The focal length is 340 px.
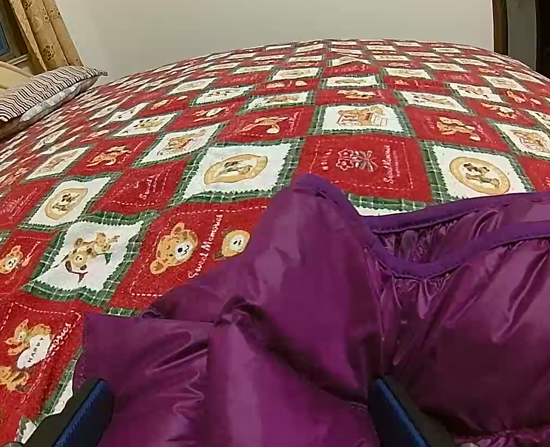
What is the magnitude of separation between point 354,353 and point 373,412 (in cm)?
2.1

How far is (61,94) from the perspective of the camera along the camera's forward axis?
40.84 inches

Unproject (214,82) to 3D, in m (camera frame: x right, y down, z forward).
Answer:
(-0.106, -0.273, 0.598)

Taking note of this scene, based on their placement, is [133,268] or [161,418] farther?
[133,268]

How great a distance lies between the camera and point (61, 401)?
123mm

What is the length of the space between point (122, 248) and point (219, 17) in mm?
1915

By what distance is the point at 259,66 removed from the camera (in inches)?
26.28

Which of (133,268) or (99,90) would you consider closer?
(133,268)

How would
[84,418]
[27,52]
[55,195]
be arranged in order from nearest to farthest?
[84,418]
[55,195]
[27,52]

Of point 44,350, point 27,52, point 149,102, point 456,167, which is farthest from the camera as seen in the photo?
point 27,52

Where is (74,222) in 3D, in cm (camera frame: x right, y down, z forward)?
(-17.5, -0.7, 26.1)

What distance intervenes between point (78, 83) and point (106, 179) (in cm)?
115.5

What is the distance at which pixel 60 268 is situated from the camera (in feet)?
0.695

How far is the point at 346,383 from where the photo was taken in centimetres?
9.7

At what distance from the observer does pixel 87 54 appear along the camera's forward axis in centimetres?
164.8

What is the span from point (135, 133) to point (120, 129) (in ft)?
0.194

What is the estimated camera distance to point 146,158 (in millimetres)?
338

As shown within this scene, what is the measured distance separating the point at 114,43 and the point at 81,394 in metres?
2.249

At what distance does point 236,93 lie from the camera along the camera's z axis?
0.487 metres

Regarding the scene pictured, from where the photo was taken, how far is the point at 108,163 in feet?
1.167

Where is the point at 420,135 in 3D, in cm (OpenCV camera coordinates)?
(13.2, -8.4, 28.1)

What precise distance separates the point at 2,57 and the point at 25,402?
1.839m

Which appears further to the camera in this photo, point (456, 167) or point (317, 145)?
point (317, 145)
